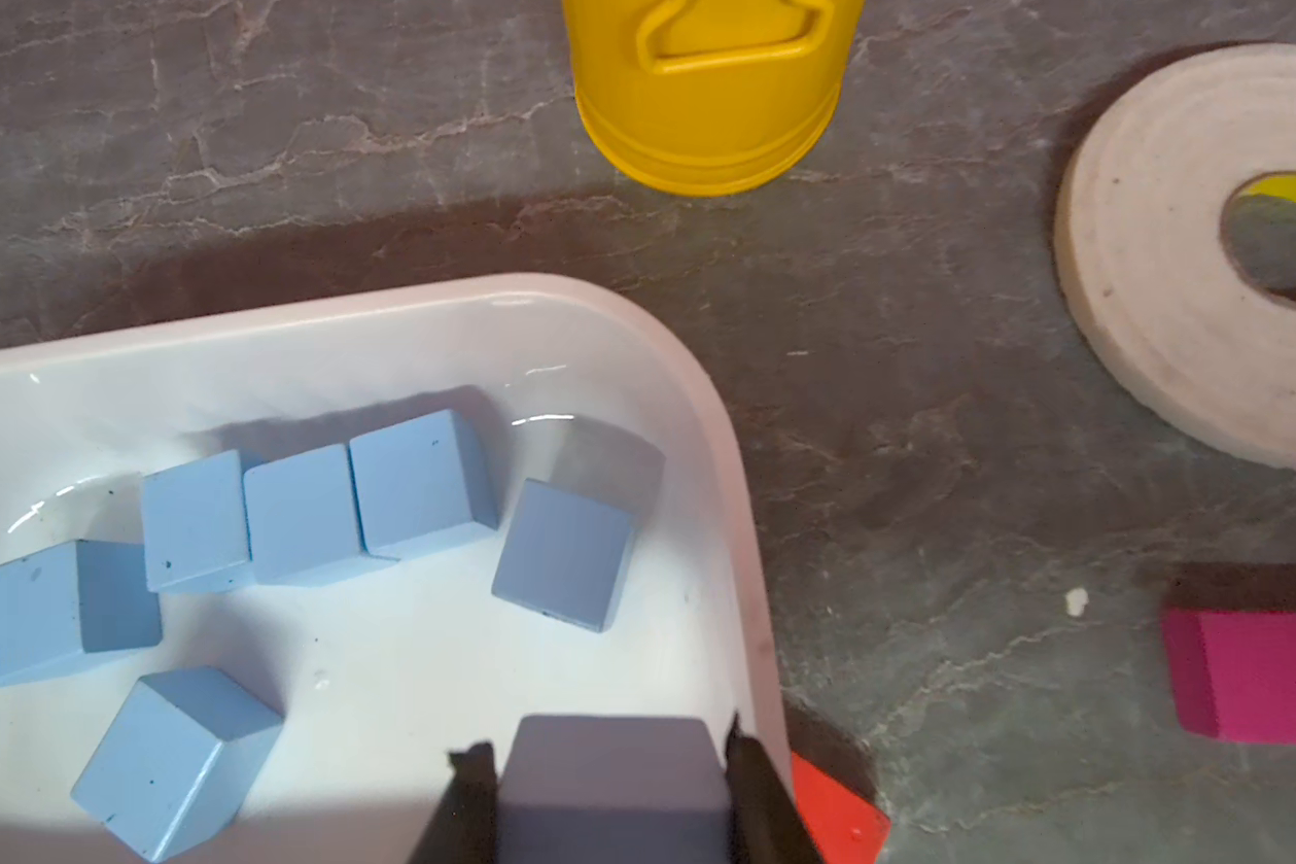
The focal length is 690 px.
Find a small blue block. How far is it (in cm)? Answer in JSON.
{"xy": [181, 754], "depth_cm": 17.2}
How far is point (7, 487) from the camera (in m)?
0.21
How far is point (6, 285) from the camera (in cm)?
25.1
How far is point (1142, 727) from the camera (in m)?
0.18
